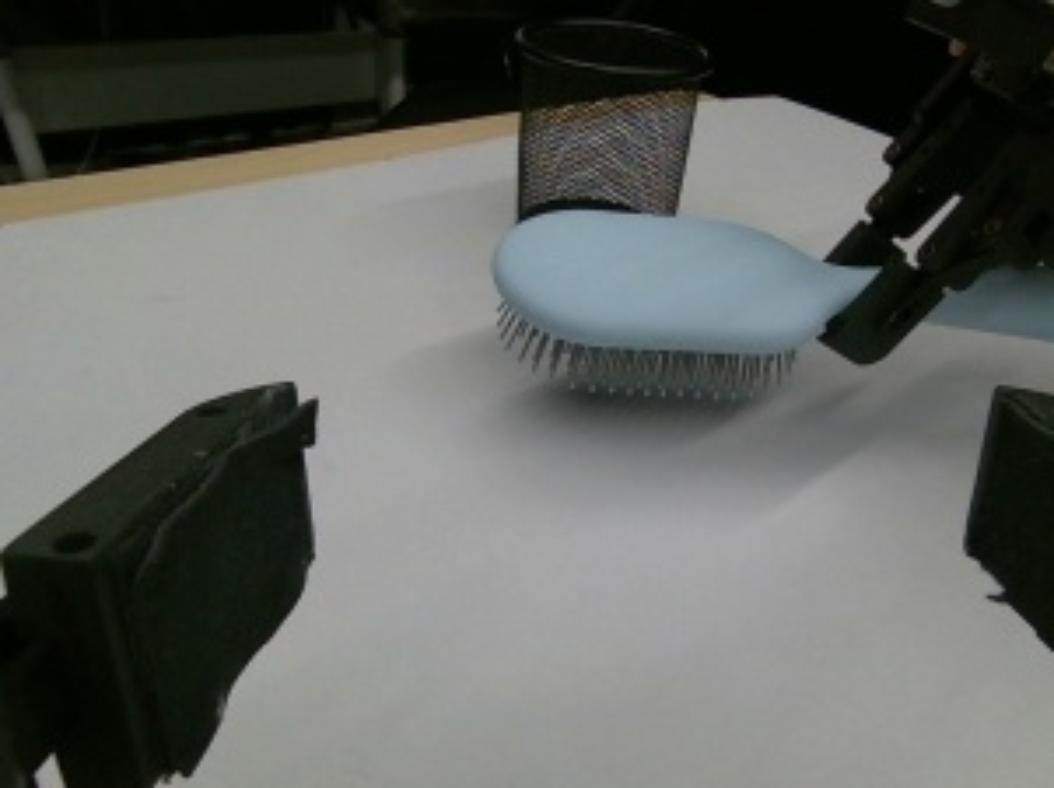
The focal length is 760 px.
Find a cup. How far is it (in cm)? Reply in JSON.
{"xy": [611, 71], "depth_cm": 30.8}
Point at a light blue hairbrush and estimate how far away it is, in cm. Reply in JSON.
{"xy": [660, 306], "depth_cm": 24.9}
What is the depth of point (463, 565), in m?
0.23
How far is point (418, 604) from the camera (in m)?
0.21
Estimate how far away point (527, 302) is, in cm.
25.3
